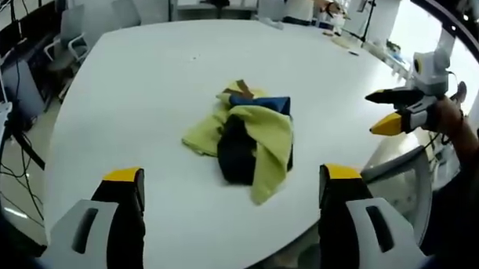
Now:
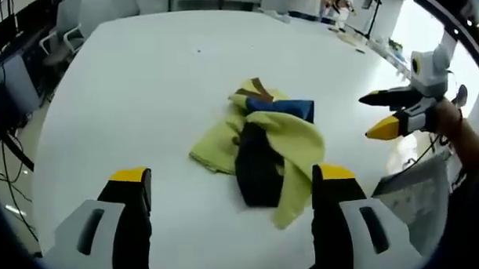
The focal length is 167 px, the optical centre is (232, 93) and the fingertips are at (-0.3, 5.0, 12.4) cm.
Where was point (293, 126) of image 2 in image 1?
[268, 117]
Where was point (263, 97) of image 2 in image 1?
[244, 95]
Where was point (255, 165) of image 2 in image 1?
[235, 149]
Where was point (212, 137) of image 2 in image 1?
[201, 127]
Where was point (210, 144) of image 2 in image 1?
[198, 132]
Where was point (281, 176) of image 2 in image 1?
[254, 157]
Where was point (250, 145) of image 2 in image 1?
[231, 133]
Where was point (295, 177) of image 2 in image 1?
[267, 158]
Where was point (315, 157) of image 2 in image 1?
[285, 142]
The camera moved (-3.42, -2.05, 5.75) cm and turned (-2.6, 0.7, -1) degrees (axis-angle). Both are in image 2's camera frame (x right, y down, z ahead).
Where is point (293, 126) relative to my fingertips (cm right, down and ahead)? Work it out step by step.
Same point in image 1: (268, 117)
Lens distortion: too large to triangulate
Depth by eye ≈ 23.0 cm
Right of the camera ≈ 8.9 cm
Down from the camera ≈ 4.8 cm
Offset = (right, down, depth) - fingertips = (8.9, 4.8, 23.0) - (-0.3, 5.0, 12.4) = (9.2, -0.2, 10.6) cm
Between the fingers? no
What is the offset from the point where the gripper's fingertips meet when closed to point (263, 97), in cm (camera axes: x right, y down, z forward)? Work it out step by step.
Same point in image 1: (244, 95)
Lens distortion: small
Corrected for the turn = (244, 95) rotated by (2.6, -0.7, 1) degrees = (242, 88)
Shift in x = 242 - 263 = -21 px
Pixels from centre = 242 - 232 = 10 px
Depth = (focal length * move right - pixels from centre * move ahead) / shift = (167 * (-3.42) - 10 * 5.75) / (-21) = (-571.14 - 57.5) / (-21) = -628.64 / (-21) = 29.9 cm
Right of the camera = (x - centre x) * depth / focal length = (263 - 232) * 29.9 / 167 = 5.6 cm
Down from the camera = (y - centre y) * depth / focal length = (97 - 93) * 29.9 / 167 = 0.7 cm
Offset = (right, down, depth) - fingertips = (5.6, 0.7, 29.9) - (-0.3, 5.0, 12.4) = (5.9, -4.3, 17.5) cm
Between the fingers? no
